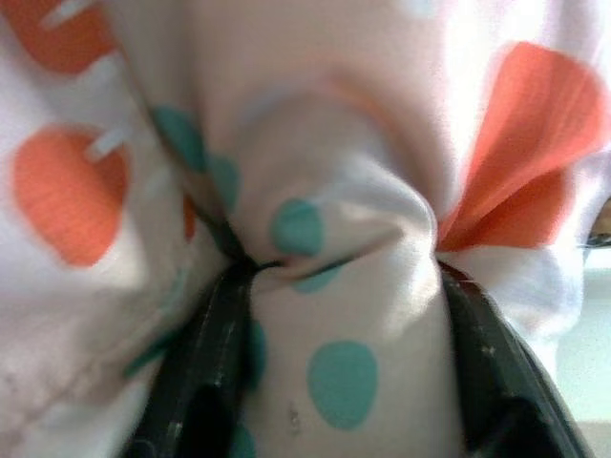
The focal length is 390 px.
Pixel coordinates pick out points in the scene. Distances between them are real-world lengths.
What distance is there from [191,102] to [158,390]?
5.2 centimetres

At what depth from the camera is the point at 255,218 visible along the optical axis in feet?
0.258

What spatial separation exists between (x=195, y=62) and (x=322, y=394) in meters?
0.063

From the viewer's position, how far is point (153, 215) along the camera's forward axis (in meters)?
0.073

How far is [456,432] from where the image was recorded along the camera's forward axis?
0.067 m

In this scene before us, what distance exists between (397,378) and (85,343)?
0.054 m

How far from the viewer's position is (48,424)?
6.3 cm

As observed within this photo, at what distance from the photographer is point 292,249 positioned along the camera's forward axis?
75 mm

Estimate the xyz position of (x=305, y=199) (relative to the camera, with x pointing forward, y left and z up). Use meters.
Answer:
(0.072, 0.000, 0.005)

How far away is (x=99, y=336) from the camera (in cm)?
6.7

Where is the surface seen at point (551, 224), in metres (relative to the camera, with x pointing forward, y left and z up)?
(0.096, -0.062, 0.001)

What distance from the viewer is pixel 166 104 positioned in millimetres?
73

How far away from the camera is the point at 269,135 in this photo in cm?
7.1

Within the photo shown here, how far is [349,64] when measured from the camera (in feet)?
0.211

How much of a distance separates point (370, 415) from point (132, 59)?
0.246ft

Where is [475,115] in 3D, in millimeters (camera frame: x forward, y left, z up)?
(77, -34, 22)
